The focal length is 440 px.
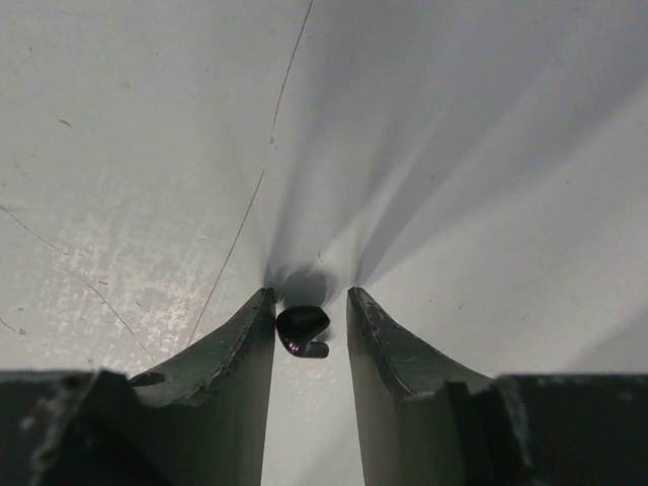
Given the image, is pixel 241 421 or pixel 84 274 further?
pixel 84 274

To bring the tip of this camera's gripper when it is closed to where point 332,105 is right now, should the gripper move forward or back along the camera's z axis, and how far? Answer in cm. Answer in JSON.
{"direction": "back", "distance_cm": 3.4}

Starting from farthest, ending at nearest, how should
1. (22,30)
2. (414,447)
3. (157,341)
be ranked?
1. (157,341)
2. (22,30)
3. (414,447)

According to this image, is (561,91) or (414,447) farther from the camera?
(561,91)

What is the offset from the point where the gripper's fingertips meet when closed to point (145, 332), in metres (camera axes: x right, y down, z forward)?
(-0.060, 0.014, 0.005)

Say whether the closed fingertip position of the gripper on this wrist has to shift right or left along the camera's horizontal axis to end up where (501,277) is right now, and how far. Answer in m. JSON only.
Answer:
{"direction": "right", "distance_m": 0.071}

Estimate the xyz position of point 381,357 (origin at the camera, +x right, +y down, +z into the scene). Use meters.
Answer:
(0.011, 0.023, 0.086)

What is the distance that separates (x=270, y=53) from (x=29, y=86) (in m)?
0.058

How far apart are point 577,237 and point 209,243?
129 millimetres

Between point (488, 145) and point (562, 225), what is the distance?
0.155 feet

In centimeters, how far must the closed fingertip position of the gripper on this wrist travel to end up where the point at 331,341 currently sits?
3.1

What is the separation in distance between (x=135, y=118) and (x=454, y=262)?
0.367ft

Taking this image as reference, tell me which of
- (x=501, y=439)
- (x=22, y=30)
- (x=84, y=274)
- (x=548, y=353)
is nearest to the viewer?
(x=501, y=439)

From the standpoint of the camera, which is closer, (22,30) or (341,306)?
(22,30)

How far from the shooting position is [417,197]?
0.449 feet

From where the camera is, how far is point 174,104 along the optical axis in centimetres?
10.9

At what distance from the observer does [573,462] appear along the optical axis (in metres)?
0.031

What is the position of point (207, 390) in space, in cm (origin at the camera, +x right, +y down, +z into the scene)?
(-1.7, 2.2, 6.4)

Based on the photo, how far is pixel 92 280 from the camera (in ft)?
0.452

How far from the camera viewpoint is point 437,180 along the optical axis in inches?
5.28

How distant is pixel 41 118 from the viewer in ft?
0.347

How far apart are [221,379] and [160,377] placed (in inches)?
0.41

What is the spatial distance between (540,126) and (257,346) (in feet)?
0.335

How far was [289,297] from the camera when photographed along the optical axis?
15.4cm

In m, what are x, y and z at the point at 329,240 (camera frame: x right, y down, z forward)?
(0.002, -0.001, 0.142)

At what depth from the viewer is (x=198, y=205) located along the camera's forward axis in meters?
0.127

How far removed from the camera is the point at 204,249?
0.448ft
